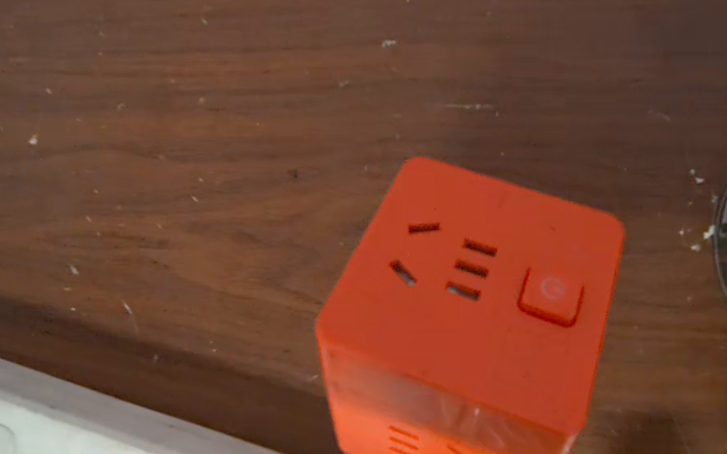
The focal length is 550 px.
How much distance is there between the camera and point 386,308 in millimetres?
115

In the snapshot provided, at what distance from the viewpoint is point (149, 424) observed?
0.19 metres

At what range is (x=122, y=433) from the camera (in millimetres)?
186

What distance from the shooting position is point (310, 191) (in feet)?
0.67

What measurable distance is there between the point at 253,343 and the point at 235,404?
2.3cm

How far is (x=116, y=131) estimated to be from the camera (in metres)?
0.23

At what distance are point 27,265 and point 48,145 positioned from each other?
0.05 meters

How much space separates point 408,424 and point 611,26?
0.14 metres

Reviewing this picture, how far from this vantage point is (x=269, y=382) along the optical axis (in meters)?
0.20

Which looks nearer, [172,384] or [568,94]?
[568,94]

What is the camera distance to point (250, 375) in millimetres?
204

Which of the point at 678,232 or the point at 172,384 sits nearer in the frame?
the point at 678,232

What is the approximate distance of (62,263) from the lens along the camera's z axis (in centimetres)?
23.4

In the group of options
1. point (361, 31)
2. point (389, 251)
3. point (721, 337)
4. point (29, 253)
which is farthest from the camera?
point (29, 253)

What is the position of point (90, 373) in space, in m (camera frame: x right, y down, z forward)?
(-0.109, 0.056, 0.224)

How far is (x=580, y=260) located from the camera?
0.386ft

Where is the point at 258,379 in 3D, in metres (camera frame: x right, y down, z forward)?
(-0.039, 0.054, 0.203)

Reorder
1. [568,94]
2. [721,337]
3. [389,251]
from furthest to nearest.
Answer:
[568,94]
[721,337]
[389,251]

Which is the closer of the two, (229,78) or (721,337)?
(721,337)

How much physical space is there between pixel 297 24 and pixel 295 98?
0.03 metres

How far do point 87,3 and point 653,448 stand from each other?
26.7 cm

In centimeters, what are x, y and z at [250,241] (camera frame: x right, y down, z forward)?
(-4.1, 0.7, 21.0)

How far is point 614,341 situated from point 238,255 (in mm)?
135
